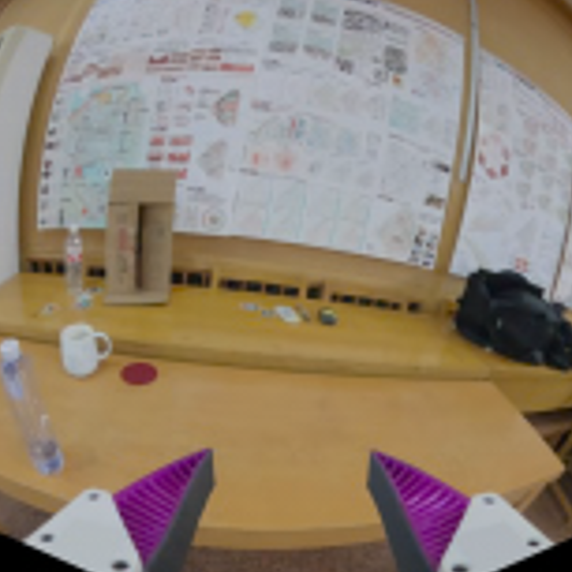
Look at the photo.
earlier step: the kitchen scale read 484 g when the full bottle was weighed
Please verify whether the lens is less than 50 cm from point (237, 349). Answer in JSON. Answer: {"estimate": false}
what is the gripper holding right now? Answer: the gripper isn't holding anything.
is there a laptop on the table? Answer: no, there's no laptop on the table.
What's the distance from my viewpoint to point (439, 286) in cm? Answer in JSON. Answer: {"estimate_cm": 133}
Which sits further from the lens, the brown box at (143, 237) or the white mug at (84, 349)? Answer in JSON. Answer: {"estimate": "brown box"}
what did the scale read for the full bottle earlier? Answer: the scale read 484 g.
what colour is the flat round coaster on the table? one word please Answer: red
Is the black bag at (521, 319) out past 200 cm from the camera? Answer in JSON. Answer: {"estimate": false}
